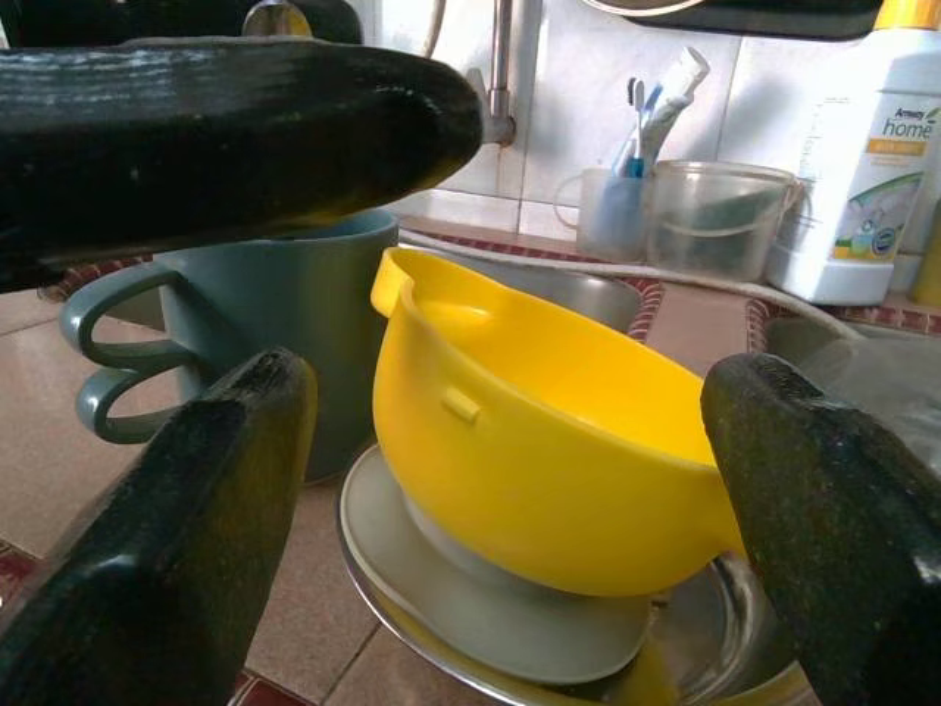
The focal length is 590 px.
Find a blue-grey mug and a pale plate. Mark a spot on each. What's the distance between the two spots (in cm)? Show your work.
Blue-grey mug: pixel (237, 300), depth ≈ 18.4 cm
Pale plate: pixel (544, 636), depth ≈ 14.2 cm
Offset in the image plane ≈ 12.4 cm
Depth offset = 18.4 - 14.2 = 4.2 cm
Distance = √(offset in the image plane² + depth offset²) = √(12.4² + 4.2²) = 13.1 cm
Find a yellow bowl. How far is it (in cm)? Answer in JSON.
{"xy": [547, 437], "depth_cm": 11.7}
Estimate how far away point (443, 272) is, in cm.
20.8
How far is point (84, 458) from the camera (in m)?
0.231
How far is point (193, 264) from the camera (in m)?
0.179
